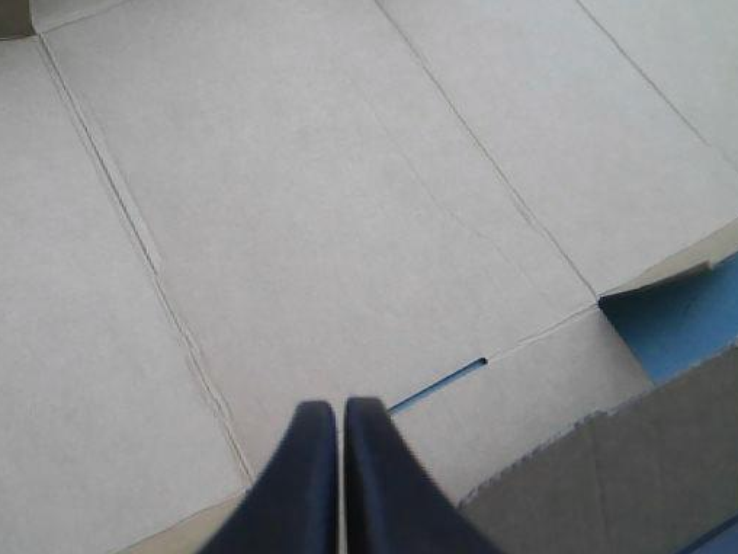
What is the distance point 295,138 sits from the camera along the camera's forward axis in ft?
1.258

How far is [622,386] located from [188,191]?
23.2 centimetres

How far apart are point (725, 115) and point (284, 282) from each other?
0.835 feet

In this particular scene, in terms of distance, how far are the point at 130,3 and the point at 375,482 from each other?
0.399 m

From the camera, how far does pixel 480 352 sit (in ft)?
1.124

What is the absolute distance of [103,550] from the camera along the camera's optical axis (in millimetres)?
303

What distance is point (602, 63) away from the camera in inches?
16.18

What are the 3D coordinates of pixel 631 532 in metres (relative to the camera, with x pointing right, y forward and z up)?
(0.101, 0.287, -0.099)

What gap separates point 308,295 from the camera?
349 millimetres

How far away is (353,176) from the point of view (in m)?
0.376

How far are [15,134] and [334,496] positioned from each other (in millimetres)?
353

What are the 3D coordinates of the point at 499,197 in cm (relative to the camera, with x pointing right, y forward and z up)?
(6.7, 37.5, 4.1)

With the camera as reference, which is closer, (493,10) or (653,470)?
(653,470)

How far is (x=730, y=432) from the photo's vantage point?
291mm

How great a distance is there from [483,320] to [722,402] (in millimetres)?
107

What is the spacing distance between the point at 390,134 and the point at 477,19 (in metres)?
0.095

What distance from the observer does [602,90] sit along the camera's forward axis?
0.403m

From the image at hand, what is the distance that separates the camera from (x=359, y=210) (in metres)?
0.369

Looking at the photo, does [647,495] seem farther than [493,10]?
No

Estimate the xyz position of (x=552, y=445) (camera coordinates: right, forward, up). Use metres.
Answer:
(0.061, 0.244, -0.056)
